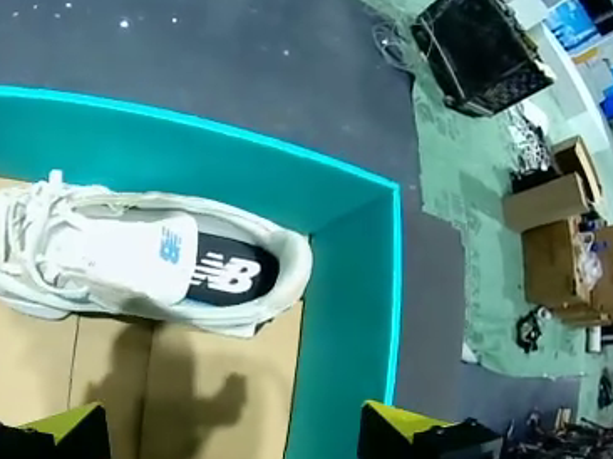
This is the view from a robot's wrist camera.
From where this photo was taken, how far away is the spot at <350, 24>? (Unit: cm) About 184.3 cm.
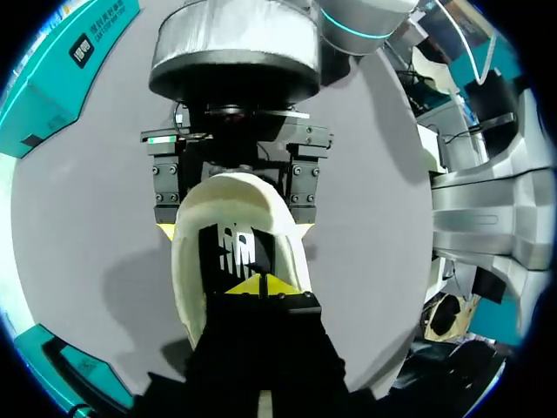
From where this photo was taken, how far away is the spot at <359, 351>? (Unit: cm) About 21.2 cm.
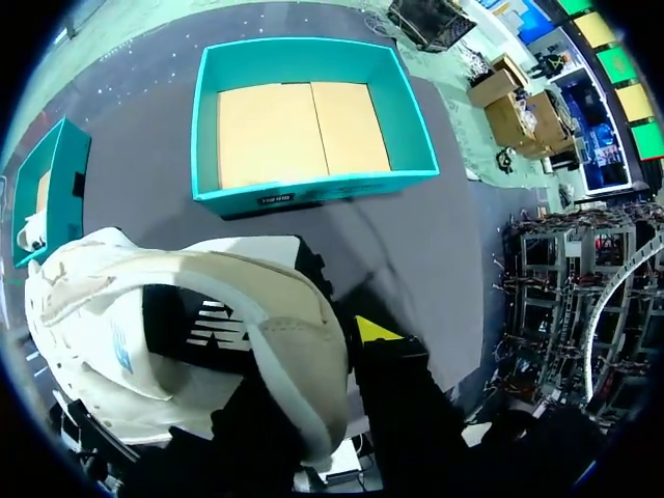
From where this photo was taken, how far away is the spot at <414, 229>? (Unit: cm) About 47.2 cm.
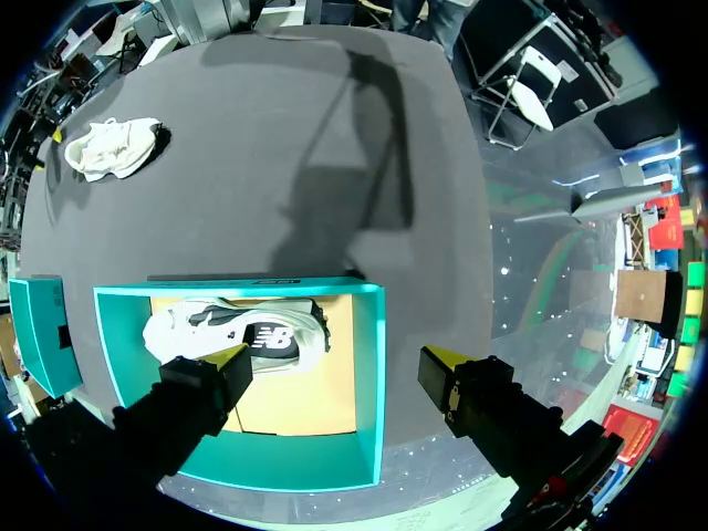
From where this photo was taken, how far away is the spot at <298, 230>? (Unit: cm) About 34.7 cm.
